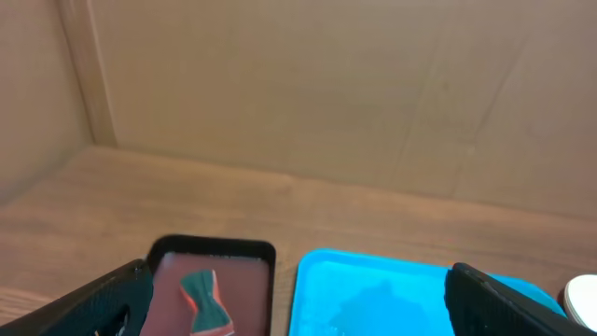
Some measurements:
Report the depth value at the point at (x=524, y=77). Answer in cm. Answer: About 56.2 cm from the camera.
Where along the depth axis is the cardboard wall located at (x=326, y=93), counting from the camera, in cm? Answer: I'd estimate 62.2 cm.
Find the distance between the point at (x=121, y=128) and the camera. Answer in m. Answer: The depth is 0.721 m.
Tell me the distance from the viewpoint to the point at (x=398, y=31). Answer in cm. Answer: Around 54.7 cm.
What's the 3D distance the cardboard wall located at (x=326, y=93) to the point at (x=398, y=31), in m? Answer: Approximately 0.174 m.
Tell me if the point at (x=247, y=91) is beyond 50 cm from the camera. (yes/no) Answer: Yes
